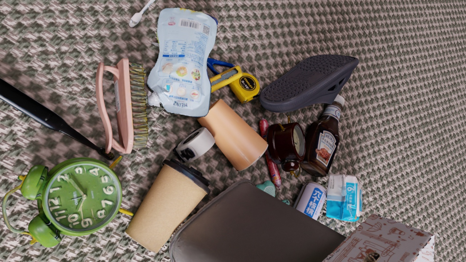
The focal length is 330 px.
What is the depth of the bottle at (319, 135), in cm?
75.2
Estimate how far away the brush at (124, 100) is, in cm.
52.6
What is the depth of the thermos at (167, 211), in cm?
53.4
